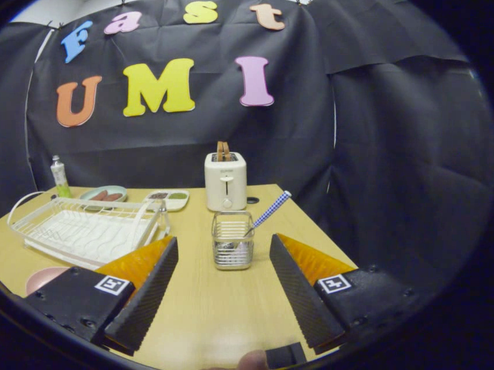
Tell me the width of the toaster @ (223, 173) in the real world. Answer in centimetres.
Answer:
It's about 11.6cm across.
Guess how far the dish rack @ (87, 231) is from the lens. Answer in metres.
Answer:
Its depth is about 0.355m.
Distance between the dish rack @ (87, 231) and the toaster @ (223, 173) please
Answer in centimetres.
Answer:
About 42.5cm, straight-line.
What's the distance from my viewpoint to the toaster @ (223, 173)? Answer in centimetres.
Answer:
About 51.8cm from the camera.
